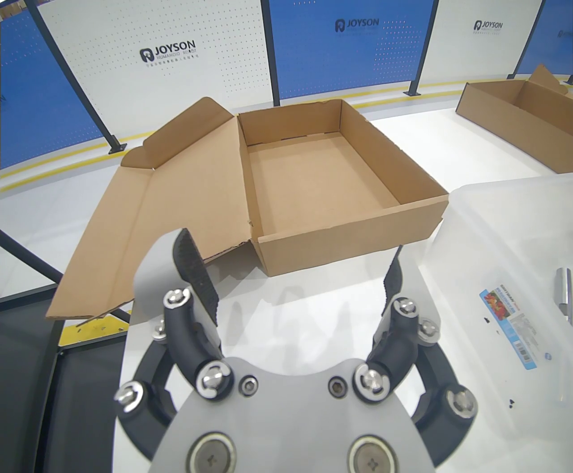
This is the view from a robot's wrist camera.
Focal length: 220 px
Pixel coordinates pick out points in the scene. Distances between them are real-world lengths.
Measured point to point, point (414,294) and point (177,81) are 2035 millimeters apart.
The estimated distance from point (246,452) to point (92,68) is 2158 millimeters.
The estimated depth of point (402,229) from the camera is 240 millimeters.
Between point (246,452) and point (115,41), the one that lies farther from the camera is point (115,41).
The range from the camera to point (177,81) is 1540 millimeters.
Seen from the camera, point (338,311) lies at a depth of 225 millimeters.
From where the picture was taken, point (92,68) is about 1333 millimeters away.
